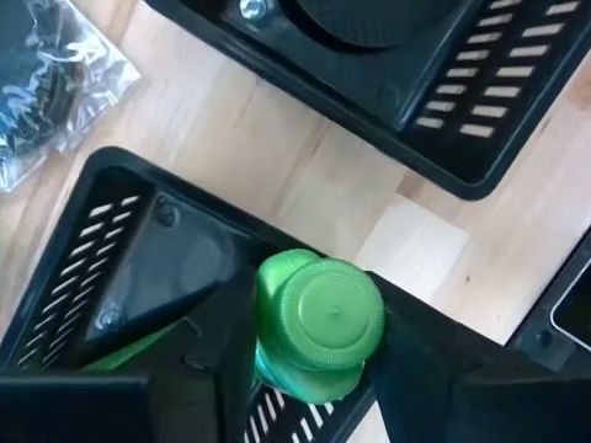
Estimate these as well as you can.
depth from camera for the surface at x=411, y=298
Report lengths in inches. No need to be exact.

3 in.

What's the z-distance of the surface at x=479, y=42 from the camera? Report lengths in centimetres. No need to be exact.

15 cm.

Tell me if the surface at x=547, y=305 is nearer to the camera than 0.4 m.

Yep.

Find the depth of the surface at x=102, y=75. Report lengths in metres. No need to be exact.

0.14 m.

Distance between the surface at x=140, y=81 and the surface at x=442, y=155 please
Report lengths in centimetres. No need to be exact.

11 cm.

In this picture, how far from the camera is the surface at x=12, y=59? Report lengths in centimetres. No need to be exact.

13 cm.

